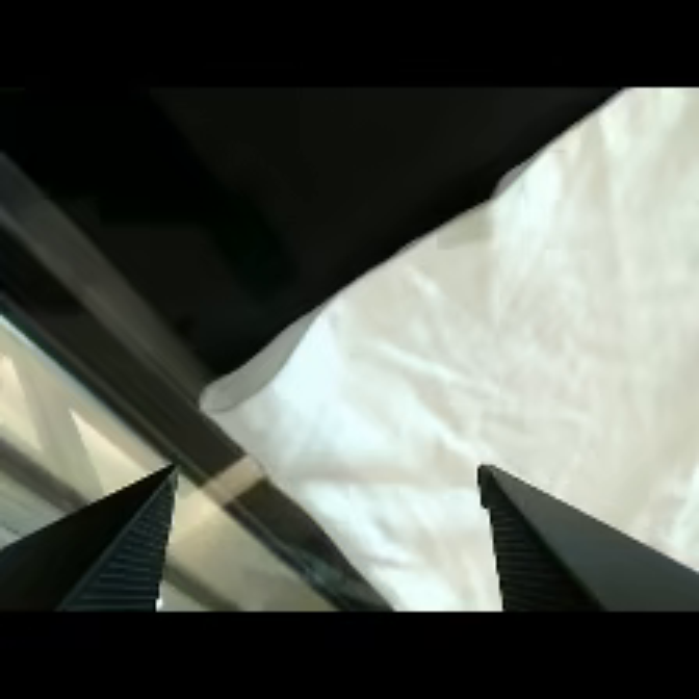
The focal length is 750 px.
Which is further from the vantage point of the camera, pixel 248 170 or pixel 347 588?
pixel 347 588

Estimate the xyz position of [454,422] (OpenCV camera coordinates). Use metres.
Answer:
(0.046, 0.022, 0.269)

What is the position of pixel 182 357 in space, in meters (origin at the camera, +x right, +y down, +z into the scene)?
(-0.039, -0.001, 0.206)

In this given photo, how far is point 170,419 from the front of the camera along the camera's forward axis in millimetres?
214

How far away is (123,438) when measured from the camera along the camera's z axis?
0.689 ft

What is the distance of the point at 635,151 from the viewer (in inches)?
9.68

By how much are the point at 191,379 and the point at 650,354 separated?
7.70 inches

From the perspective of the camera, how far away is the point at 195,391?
0.213m

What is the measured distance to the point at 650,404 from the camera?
0.326 metres

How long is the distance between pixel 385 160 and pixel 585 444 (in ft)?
0.566

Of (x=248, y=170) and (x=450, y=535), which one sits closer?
(x=248, y=170)

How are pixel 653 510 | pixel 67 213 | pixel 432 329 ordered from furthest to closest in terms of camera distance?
pixel 653 510 > pixel 432 329 > pixel 67 213

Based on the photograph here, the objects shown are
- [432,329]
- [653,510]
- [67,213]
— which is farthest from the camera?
[653,510]

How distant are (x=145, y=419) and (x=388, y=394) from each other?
8.0cm

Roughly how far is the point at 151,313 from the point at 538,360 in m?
0.146

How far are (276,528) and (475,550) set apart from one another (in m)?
0.103

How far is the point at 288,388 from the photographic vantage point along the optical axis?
22.5cm

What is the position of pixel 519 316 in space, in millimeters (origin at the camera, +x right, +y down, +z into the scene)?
(66, -15, 257)

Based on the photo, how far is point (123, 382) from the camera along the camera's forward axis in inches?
7.91

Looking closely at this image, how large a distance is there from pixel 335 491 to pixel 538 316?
0.305 ft

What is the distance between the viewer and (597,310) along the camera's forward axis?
276 millimetres

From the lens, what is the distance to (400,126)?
20.0cm

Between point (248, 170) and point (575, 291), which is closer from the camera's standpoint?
point (248, 170)
